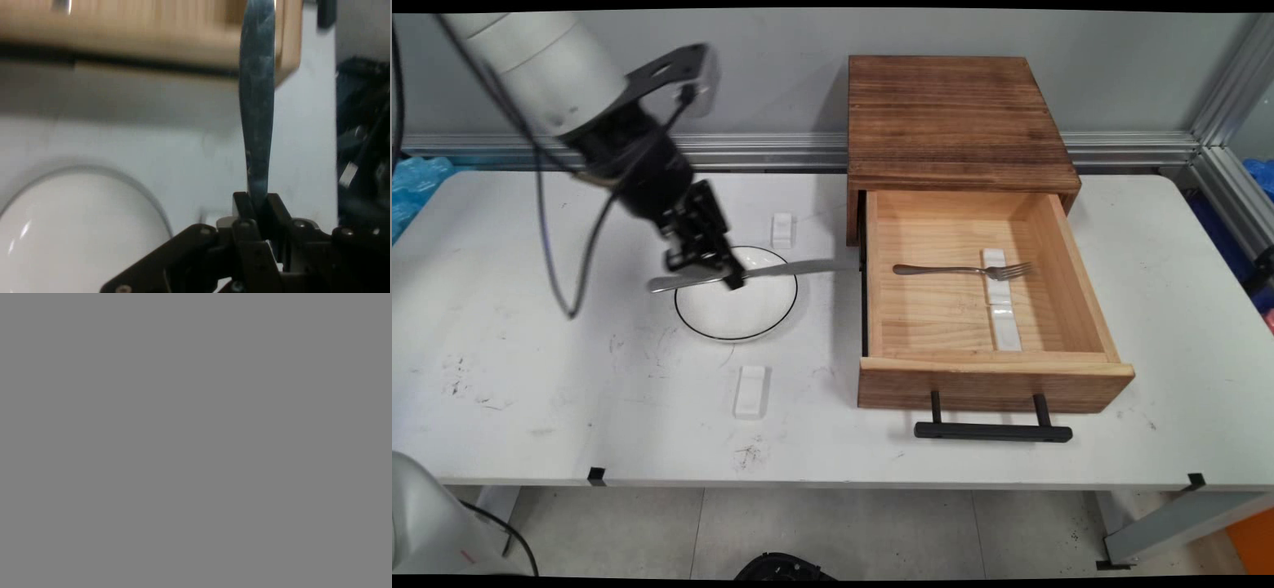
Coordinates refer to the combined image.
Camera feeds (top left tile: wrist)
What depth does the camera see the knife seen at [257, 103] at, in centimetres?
16.7 centimetres.
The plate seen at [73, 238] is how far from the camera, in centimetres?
37.1 centimetres.
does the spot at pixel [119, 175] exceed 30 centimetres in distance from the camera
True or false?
True.
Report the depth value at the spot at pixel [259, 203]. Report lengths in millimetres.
172 millimetres.
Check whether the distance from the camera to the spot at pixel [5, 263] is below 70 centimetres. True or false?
True.
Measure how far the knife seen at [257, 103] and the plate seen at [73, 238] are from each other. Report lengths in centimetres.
27.7 centimetres.
